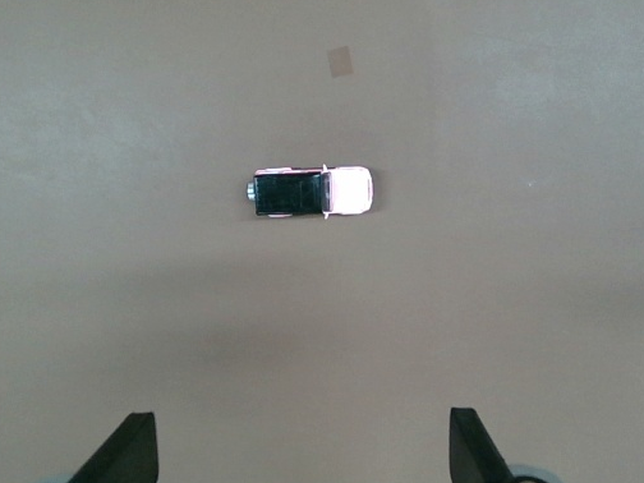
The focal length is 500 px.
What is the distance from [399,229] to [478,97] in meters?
0.165

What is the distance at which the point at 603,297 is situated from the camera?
54.0 centimetres

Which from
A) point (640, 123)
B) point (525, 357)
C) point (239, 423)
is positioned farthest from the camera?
point (239, 423)

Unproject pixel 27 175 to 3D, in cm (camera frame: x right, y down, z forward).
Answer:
(-34.7, -7.8, 59.0)

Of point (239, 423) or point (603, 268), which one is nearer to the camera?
point (603, 268)

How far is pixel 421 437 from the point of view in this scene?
59.0 centimetres

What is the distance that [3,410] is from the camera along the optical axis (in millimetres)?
644

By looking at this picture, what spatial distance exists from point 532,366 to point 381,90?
0.356 m

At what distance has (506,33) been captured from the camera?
50.7cm

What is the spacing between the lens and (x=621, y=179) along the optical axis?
20.38 inches

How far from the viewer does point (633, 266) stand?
1.742 ft

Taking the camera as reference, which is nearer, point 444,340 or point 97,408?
point 444,340

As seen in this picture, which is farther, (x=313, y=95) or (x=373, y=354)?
(x=373, y=354)

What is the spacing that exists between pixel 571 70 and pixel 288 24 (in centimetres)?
30.4

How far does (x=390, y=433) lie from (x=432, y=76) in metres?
0.415

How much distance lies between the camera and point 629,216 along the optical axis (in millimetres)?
523

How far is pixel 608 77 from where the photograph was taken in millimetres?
503

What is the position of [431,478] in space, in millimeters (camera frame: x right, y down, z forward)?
(133, 287, 598)

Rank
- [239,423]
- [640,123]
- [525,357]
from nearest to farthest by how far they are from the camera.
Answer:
[640,123]
[525,357]
[239,423]

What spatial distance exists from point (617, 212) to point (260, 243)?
39.7 cm

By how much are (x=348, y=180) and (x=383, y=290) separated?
0.133 metres

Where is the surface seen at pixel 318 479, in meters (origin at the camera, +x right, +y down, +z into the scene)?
(-0.004, 0.294, 0.614)

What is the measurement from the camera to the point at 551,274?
21.35 inches
